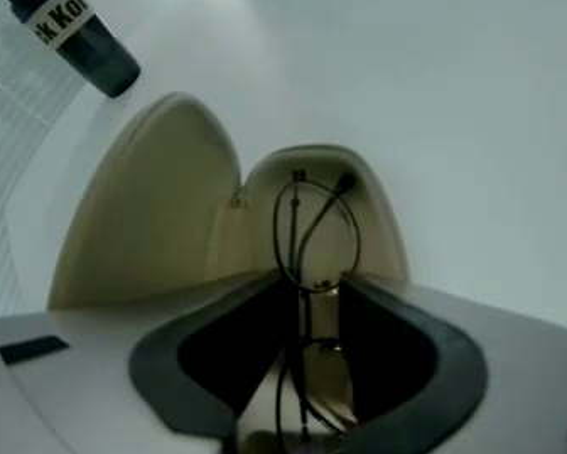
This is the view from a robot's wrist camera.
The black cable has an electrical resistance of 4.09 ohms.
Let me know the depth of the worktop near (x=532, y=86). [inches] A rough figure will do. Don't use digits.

Four inches

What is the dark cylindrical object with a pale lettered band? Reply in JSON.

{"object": "cup"}

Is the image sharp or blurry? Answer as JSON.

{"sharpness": "blurry"}

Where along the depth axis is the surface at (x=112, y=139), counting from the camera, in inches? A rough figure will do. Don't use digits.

Eleven inches

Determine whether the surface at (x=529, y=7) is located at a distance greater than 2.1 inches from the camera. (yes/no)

Yes

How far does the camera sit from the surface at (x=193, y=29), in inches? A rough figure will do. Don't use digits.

Eleven inches

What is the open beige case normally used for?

It is used to store and protect small items such as cables or earphones.

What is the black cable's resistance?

4.09 ohms

